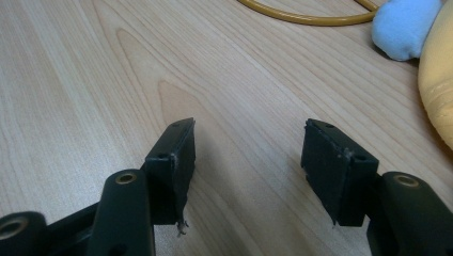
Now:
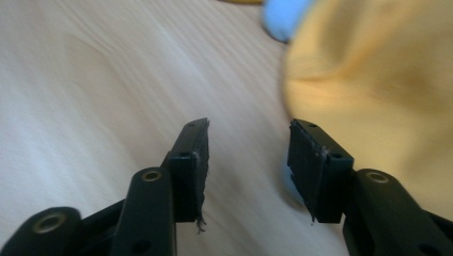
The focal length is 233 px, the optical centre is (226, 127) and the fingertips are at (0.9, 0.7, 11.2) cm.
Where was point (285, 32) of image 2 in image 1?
[412, 49]
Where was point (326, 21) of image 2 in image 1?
out of view
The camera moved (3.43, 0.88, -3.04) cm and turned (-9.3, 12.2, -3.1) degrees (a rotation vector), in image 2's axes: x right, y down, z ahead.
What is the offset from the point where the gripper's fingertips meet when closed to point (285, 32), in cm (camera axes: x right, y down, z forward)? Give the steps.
Same point in image 1: (412, 49)
Lens distortion: small
Corrected for the turn = (412, 49) rotated by (9.3, -12.2, 3.1) degrees = (354, 27)
Parallax in x = 354 - 285 = 69 px
Pixels from centre = 354 - 226 = 128 px
Depth = (focal length × move right - pixels from centre × move ahead) / parallax = (233 × 3.43 - 128 × (-3.04)) / 69 = (799.19 - (-389.12)) / 69 = 1188.31 / 69 = 17.2 cm
Right of the camera = (x - centre x) × depth / focal length = (285 - 226) × 17.2 / 233 = 4.4 cm
Down from the camera = (y - centre y) × depth / focal length = (32 - 127) × 17.2 / 233 = -7.0 cm
From the fingertips = (right, down, depth) - fingertips = (4.4, -7.0, 17.2) - (0.9, 0.7, 11.2) = (3.5, -7.7, 6.0) cm
Between the fingers? no
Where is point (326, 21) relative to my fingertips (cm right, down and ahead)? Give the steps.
Same point in image 1: out of view, so can't triangulate
Estimated depth ≈ 16.5 cm
Right of the camera ≈ 7.2 cm
Down from the camera ≈ -7.6 cm
From the fingertips = (right, down, depth) - fingertips = (7.2, -7.6, 16.5) - (0.9, 0.7, 11.2) = (6.3, -8.3, 5.3) cm
Between the fingers? no
